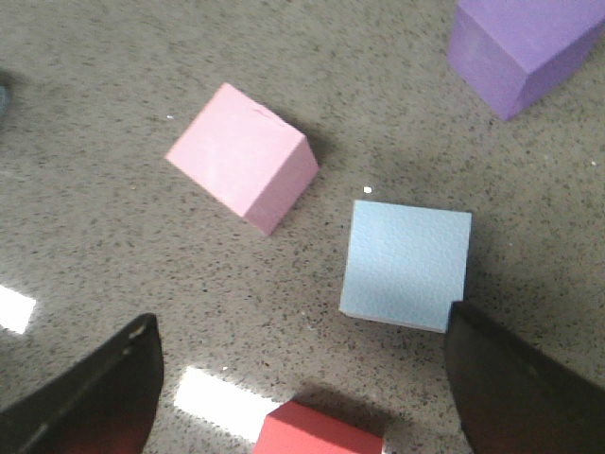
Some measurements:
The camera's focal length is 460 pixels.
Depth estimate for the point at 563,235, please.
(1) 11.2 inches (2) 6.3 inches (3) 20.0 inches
1
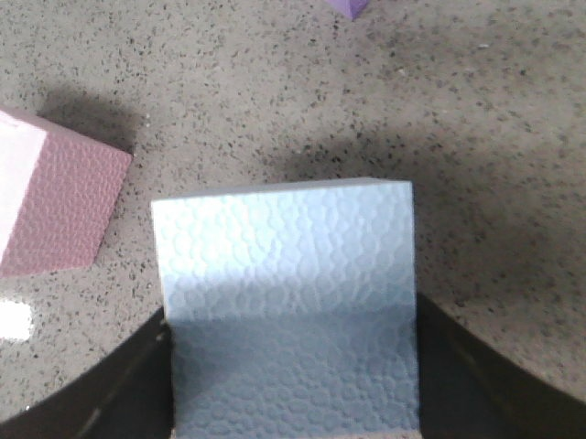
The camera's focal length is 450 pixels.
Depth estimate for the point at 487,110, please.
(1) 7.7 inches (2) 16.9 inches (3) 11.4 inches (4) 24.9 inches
1
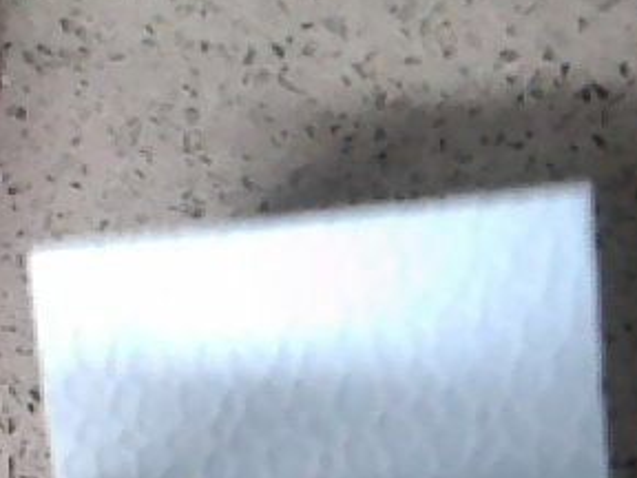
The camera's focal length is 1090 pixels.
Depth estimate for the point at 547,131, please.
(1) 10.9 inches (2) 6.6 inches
2
